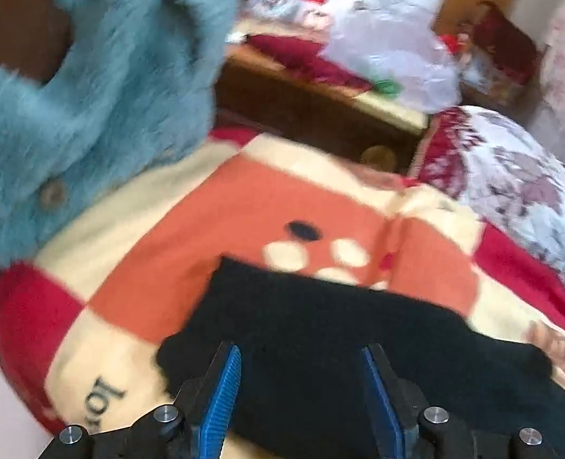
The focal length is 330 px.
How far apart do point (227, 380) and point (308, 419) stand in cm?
10.2

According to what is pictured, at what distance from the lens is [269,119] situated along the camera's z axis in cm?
82.6

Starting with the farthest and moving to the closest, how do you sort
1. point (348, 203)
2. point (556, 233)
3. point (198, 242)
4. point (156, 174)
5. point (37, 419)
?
point (556, 233)
point (348, 203)
point (156, 174)
point (198, 242)
point (37, 419)

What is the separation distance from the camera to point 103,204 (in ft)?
0.85

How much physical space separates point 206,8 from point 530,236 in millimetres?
581

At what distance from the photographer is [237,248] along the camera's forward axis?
28.0 centimetres

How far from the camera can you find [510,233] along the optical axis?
0.47 meters

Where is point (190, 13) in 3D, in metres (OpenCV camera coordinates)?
(-0.088, -0.208, 0.255)

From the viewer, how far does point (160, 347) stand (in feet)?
0.62

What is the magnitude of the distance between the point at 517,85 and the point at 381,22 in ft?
3.08

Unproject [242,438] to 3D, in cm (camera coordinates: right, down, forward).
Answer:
(-2.5, 12.0, 16.2)

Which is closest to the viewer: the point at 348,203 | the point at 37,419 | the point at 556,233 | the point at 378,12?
the point at 37,419

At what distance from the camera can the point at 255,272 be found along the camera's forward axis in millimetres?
240

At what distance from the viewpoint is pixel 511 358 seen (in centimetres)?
20.6

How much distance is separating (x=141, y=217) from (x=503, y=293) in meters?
0.39

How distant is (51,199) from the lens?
0.22m

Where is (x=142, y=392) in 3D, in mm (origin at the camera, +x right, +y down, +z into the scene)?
(-88, 97, 172)

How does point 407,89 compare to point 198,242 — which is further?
point 407,89

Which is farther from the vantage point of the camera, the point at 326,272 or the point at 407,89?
the point at 407,89

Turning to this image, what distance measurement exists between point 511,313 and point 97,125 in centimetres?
43.9

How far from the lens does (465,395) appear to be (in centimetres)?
18.2

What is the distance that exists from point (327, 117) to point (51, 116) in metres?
0.66
